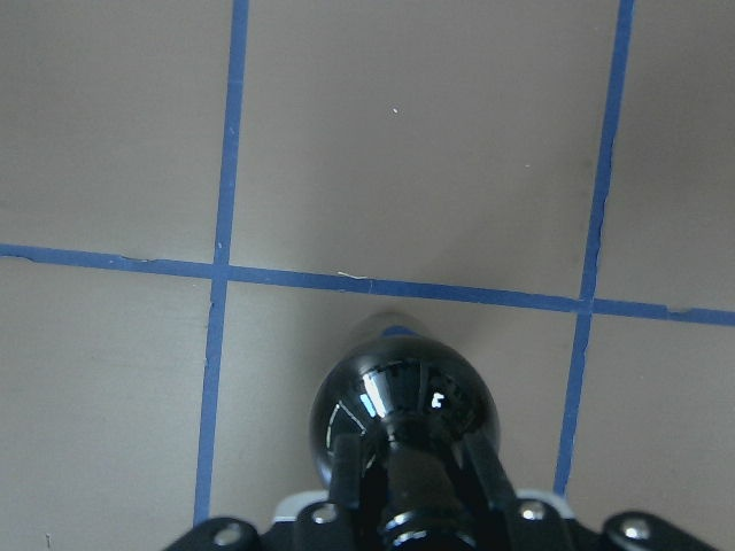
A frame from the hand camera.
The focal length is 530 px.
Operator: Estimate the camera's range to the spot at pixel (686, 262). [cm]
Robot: 35.1 cm
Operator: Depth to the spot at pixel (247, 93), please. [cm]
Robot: 33.8 cm
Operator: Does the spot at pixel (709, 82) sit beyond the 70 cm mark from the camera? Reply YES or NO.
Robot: NO
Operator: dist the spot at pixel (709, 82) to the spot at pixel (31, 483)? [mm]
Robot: 522 mm
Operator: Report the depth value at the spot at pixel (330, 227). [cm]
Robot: 34.6 cm
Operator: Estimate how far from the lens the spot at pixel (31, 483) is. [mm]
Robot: 358 mm
